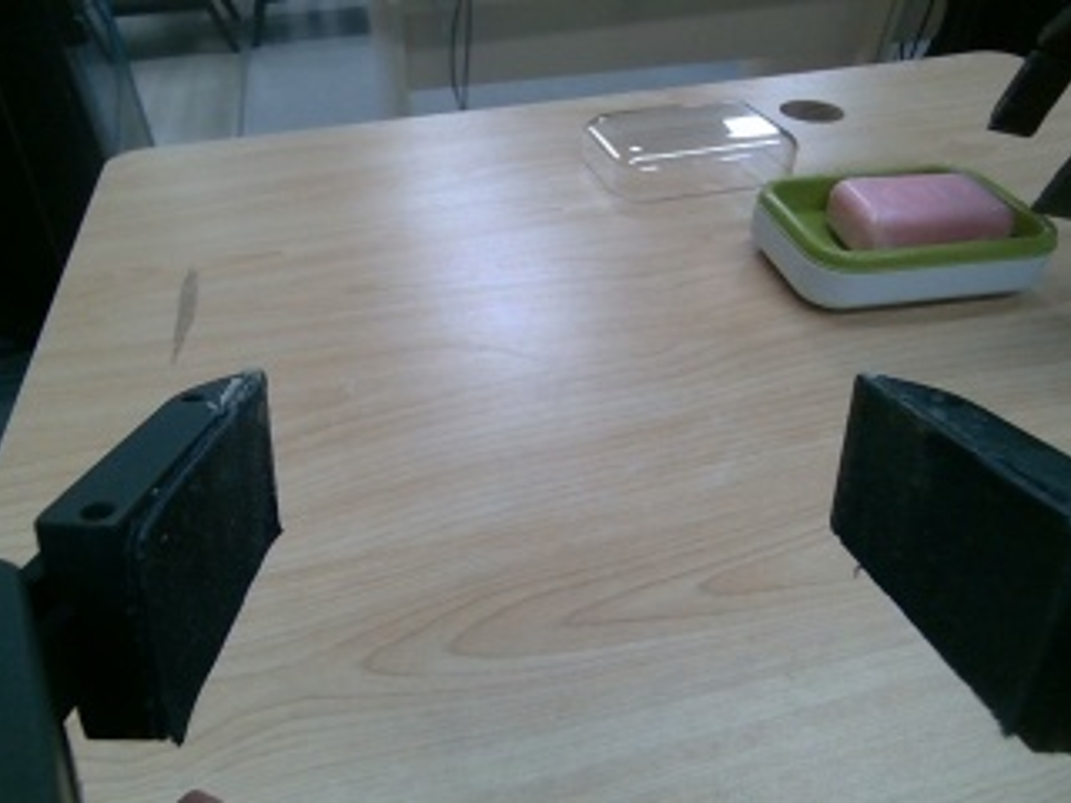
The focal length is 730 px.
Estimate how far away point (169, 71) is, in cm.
289.2
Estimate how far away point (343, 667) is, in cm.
23.6
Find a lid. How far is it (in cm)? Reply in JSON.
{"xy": [667, 152], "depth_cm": 47.5}
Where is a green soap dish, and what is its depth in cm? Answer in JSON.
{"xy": [838, 276], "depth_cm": 35.3}
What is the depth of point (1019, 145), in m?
0.510
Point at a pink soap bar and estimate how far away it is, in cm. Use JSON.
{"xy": [922, 209], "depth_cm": 36.9}
